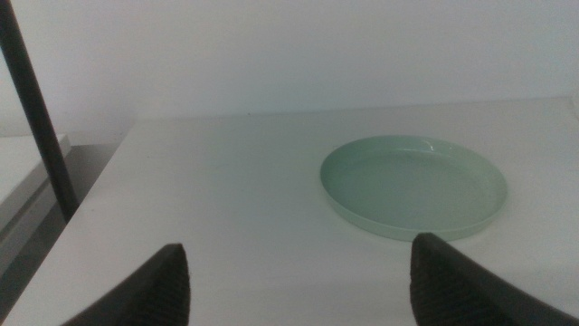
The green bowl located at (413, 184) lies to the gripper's right.
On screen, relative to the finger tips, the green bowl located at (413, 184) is higher.
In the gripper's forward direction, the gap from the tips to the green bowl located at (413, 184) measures 29.7 centimeters.
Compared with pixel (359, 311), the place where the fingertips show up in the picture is higher.
